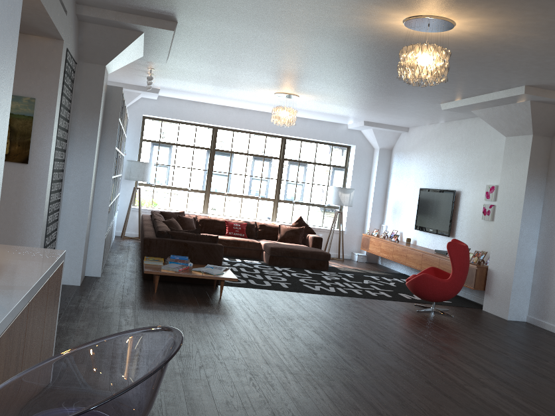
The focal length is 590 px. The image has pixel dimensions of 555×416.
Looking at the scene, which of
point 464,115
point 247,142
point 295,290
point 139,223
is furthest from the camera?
point 247,142

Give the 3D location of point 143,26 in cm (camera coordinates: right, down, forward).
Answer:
(-140, -190, 612)

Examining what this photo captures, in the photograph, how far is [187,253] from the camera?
772 cm

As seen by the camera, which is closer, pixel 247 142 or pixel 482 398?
pixel 482 398

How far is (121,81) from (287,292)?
17.7 feet

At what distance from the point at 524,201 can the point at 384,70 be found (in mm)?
2700

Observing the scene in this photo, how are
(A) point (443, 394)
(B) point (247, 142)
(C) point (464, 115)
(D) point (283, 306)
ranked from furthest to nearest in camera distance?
(B) point (247, 142), (C) point (464, 115), (D) point (283, 306), (A) point (443, 394)

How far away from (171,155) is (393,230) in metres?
4.97

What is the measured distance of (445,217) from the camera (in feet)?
34.2

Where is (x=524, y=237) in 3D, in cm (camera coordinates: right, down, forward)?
(335, 40, 806)

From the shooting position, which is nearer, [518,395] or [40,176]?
[518,395]

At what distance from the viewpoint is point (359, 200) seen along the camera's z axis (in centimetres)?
1332

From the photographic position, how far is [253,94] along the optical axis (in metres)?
10.4

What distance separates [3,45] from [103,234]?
5.60 meters

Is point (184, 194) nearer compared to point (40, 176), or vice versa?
point (40, 176)

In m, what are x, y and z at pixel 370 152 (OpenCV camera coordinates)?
(2.10, -1.26, 13.31)

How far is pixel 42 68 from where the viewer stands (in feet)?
17.5

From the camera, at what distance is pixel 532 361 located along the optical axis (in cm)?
590

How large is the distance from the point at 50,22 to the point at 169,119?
25.8 feet

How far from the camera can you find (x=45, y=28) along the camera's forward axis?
4960 mm

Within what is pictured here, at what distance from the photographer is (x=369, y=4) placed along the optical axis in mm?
4836

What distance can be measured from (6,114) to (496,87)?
6.52m

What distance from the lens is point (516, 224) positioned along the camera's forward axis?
8.12m
